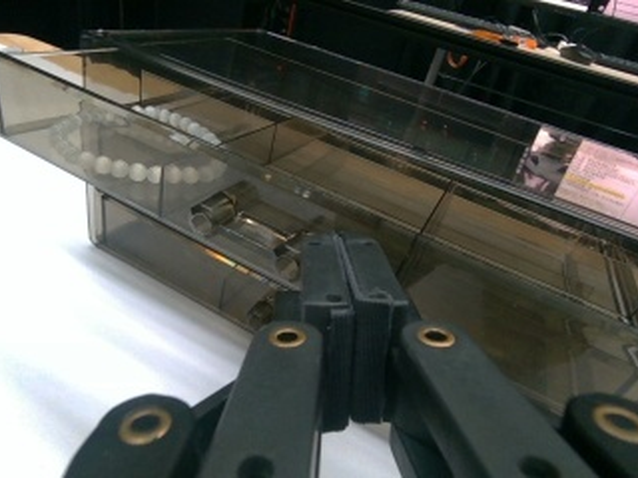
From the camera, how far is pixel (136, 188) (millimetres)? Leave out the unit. 151
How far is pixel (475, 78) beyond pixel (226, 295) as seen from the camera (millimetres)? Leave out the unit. 1510
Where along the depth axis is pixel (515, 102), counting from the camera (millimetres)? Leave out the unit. 1718
